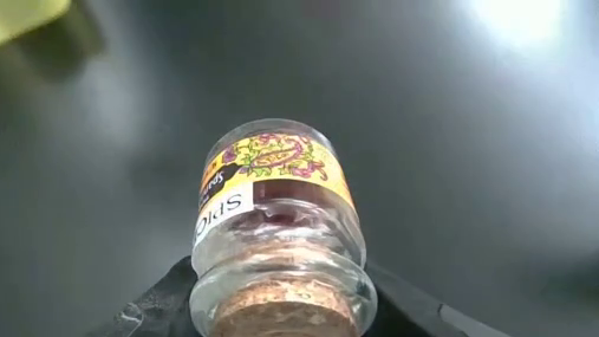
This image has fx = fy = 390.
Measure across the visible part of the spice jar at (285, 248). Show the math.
True size ~ 3.9 cm
Edge pixels: (193, 248), (365, 248)
Size in the image = 365 - 193 = 172 px
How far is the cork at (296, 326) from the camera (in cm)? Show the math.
True size ~ 2.8 cm
Edge pixels: (210, 336), (352, 320)
Size in the image = sqrt((352 - 210)**2 + (336 - 320)**2) = 143 px
Depth = focal length * true size / size in the image = 390 * 2.8 / 143 = 7.6 cm
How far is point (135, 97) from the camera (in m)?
0.29
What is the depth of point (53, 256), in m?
0.26
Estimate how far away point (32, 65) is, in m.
0.31
